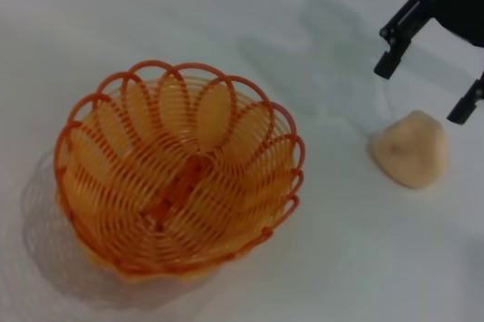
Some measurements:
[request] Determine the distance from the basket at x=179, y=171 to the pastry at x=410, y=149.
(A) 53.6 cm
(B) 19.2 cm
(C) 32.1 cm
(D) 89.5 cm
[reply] (B) 19.2 cm
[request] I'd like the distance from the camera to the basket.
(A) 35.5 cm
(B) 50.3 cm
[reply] (A) 35.5 cm
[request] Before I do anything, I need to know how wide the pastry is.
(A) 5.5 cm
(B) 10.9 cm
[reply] (A) 5.5 cm
